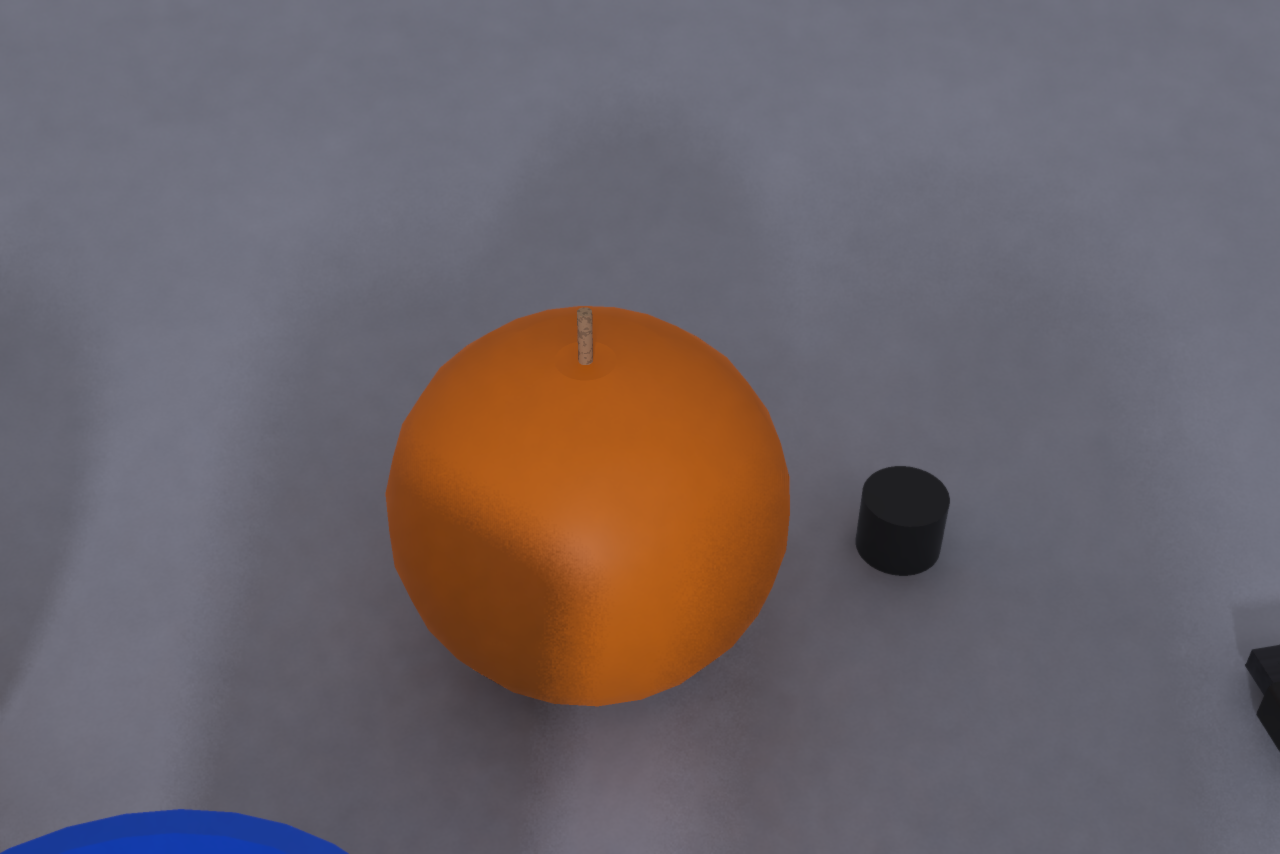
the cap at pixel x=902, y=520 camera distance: 11.8 in
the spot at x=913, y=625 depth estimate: 11.8 in
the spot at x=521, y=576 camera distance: 9.6 in
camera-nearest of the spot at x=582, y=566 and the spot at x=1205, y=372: the spot at x=582, y=566
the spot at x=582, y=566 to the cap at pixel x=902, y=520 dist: 3.3 in
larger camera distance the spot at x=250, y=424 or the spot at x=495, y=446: the spot at x=250, y=424
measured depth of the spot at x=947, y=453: 13.2 in
